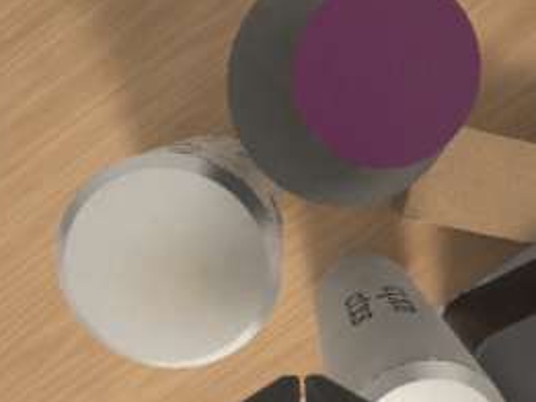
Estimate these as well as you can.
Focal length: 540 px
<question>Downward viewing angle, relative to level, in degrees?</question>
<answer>about 81°</answer>
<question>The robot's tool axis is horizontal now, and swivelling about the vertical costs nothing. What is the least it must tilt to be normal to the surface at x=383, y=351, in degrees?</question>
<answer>about 0°</answer>
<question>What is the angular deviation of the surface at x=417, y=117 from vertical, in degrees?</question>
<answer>about 90°</answer>
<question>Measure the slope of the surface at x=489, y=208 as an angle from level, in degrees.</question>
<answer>about 0°</answer>
